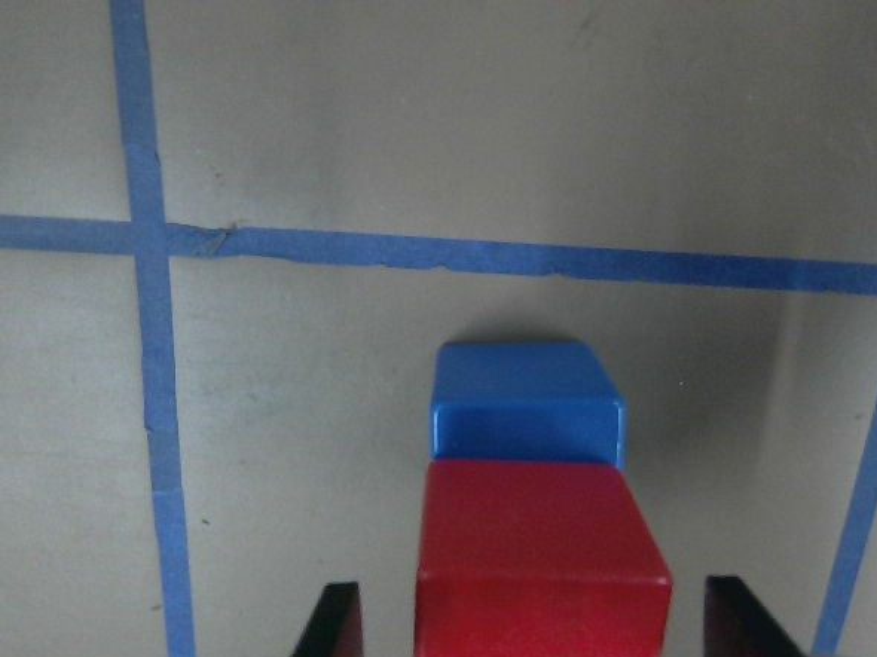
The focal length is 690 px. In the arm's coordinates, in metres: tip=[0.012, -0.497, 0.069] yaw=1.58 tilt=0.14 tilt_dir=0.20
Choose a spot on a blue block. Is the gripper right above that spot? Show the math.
Blue block: pixel (510, 402)
Where the gripper would land: (529, 605)
Error right in the picture ≈ -0.002 m
Error up in the picture ≈ 0.042 m
Picture right, in the arm's axes = (cos(yaw), sin(yaw)) = (cos(1.58), sin(1.58)) = (-0.009, 1.000)
Picture up, in the arm's axes = (-sin(yaw), cos(yaw)) = (-1.000, -0.009)
Move = error right × picture right + error up × picture up = -0.002 × (-0.009, 1.000) + 0.042 × (-1.000, -0.009) = (-0.042, -0.002) m
New position = tip + move = (0.012, -0.497) + (-0.042, -0.002) = (-0.030, -0.499) m
Distance to move = √((-0.042)² + (-0.002)²) = 0.042 m
Lined up (within 0.02 m)? 0.042 ≥ 0.02, so no
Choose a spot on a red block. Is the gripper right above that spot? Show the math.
Red block: pixel (543, 578)
Where the gripper would land: (529, 605)
Error right in the picture ≈ 0.001 m
Error up in the picture ≈ 0.021 m
Picture right, in the arm's axes = (cos(yaw), sin(yaw)) = (cos(1.58), sin(1.58)) = (-0.009, 1.000)
Picture up, in the arm's axes = (-sin(yaw), cos(yaw)) = (-1.000, -0.009)
Move = error right × picture right + error up × picture up = 0.001 × (-0.009, 1.000) + 0.021 × (-1.000, -0.009) = (-0.021, 0.001) m
New position = tip + move = (0.012, -0.497) + (-0.021, 0.001) = (-0.009, -0.496) m
Distance to move = √((-0.021)² + 0.001²) = 0.021 m
Lined up (within 0.02 m)? 0.021 ≥ 0.02, so no
